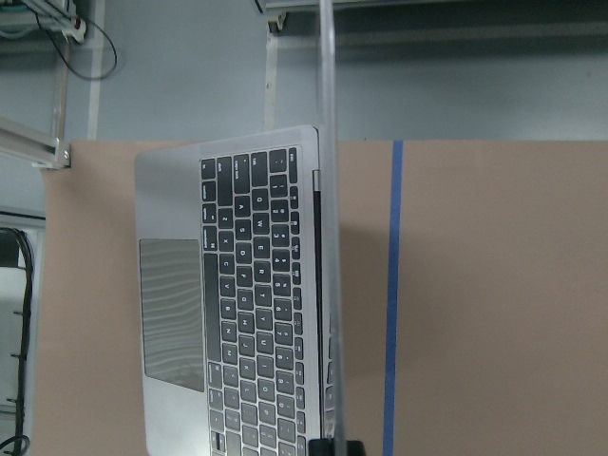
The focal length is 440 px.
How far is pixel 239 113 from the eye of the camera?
1.373 metres

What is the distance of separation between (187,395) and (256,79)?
1.145 metres

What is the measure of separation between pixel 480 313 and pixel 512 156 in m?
0.158

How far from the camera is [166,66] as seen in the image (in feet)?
4.692

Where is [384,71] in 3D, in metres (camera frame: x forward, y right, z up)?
(1.265, 0.230, 0.454)

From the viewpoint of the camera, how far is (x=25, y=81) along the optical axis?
152.6cm

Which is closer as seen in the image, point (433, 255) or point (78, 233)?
point (433, 255)

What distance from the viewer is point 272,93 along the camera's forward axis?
4.444ft

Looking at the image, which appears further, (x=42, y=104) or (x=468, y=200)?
(x=42, y=104)

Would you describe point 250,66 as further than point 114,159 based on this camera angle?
Yes

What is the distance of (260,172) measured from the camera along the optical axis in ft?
1.088

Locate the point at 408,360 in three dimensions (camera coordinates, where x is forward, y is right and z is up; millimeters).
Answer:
(439, 104, -130)

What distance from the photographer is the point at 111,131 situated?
1.456 metres

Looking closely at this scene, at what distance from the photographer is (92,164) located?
498 millimetres

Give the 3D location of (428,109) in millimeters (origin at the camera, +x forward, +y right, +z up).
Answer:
(1242, 352, 339)

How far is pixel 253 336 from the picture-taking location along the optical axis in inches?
13.94

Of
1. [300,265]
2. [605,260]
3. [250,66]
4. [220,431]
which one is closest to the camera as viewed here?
[300,265]

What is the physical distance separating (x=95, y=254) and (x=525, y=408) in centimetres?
47.1

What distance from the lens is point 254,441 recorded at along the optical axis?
1.175 feet

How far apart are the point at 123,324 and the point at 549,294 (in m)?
0.437

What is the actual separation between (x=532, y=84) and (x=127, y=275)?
1.161m

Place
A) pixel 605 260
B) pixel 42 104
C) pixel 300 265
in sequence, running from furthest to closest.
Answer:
1. pixel 42 104
2. pixel 605 260
3. pixel 300 265

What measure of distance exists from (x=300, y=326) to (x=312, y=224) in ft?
0.251
